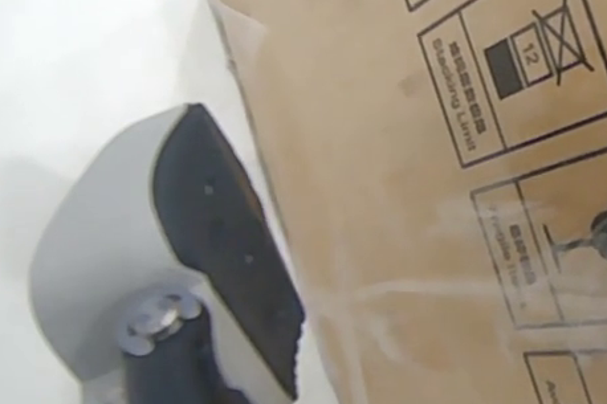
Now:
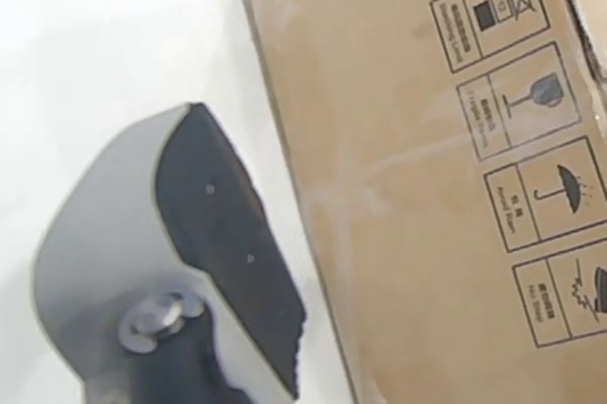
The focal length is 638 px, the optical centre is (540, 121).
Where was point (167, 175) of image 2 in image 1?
on the gripper
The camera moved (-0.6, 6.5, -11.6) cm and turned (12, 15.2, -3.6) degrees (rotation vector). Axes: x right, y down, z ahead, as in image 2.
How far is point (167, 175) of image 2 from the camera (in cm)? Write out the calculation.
Same point in image 1: it moves with the camera, so can't triangulate
Depth by eye ≈ 9.1 cm
